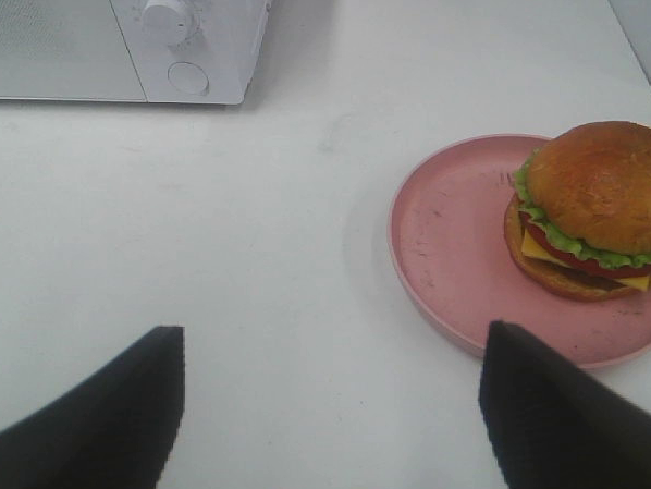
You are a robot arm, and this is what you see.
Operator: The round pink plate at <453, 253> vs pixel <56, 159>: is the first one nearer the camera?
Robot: Yes
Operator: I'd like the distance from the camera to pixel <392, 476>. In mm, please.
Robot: 320 millimeters
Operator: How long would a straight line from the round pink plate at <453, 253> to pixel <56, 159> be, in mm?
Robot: 354 millimeters
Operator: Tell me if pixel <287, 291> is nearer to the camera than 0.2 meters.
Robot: No
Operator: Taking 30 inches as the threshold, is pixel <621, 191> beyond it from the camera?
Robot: No
